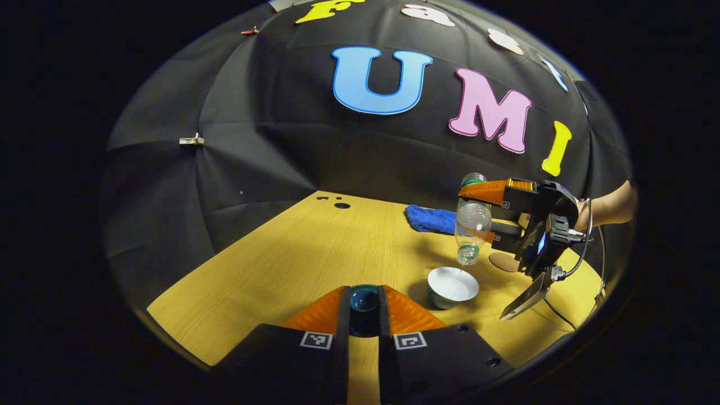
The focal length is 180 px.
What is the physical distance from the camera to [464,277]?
223mm

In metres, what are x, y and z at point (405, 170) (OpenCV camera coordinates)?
(0.162, -0.137, 0.605)

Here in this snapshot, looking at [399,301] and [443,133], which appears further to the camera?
[443,133]

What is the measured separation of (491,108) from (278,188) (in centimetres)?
88.7

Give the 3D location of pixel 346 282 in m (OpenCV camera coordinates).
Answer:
(-0.021, 0.136, 0.253)

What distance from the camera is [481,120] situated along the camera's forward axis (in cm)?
45.3

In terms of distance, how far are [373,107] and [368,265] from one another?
1.684 ft

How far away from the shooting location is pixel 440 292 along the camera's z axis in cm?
20.2

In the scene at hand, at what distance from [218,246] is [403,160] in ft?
2.555

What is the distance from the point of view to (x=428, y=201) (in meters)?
0.656

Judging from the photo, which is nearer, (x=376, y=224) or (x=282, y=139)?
(x=376, y=224)

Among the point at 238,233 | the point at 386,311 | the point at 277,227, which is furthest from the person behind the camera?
the point at 238,233

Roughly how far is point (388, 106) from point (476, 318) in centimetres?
63.8

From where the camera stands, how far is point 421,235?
0.449 meters

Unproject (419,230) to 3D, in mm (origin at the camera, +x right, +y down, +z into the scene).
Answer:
(164, 82, 470)

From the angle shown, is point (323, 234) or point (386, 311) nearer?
point (386, 311)

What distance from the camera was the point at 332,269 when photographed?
28.0cm

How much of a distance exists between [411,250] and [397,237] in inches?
2.63

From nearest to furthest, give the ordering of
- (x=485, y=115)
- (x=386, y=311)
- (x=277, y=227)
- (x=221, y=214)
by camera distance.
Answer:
(x=386, y=311) < (x=277, y=227) < (x=485, y=115) < (x=221, y=214)

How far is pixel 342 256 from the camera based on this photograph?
1.059ft

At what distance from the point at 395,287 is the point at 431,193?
0.481m

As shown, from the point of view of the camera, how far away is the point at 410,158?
579 mm

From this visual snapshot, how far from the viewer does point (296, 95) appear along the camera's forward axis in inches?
19.38
